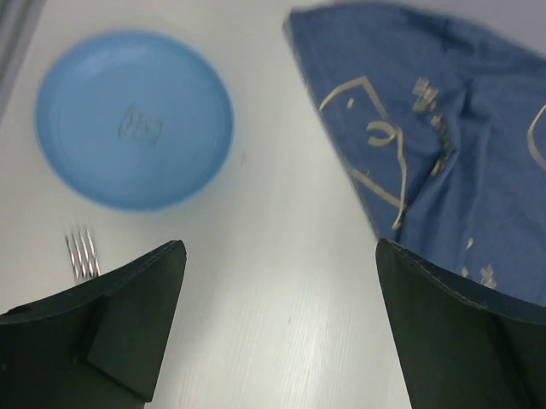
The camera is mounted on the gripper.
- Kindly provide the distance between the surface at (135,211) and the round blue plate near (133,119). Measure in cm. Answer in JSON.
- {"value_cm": 10.1}
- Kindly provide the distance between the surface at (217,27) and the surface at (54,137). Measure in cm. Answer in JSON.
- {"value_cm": 21.9}
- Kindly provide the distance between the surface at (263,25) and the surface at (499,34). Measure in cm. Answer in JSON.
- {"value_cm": 34.2}
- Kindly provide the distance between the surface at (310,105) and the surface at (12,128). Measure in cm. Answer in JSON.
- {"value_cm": 32.5}
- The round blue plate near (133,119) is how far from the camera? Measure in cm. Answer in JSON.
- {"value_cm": 36.3}
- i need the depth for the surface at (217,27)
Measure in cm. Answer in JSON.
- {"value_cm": 39.4}
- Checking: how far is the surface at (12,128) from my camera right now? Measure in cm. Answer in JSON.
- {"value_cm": 33.6}
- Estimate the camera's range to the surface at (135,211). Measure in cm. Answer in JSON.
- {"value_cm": 35.5}
